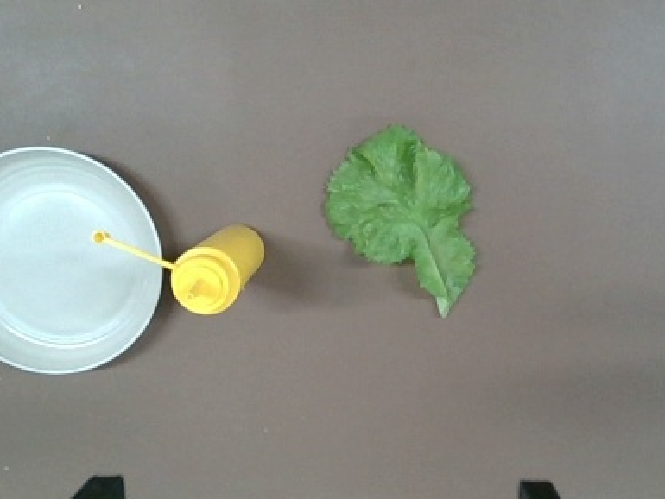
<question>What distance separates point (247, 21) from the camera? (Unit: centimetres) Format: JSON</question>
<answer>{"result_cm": 57.2}</answer>
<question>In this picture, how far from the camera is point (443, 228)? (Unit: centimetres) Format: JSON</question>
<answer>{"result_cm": 57.4}</answer>
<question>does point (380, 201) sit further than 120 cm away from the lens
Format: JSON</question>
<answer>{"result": false}</answer>
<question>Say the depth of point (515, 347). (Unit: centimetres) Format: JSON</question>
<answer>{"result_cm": 60.1}</answer>
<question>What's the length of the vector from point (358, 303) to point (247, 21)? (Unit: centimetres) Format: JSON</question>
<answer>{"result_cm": 26.1}</answer>
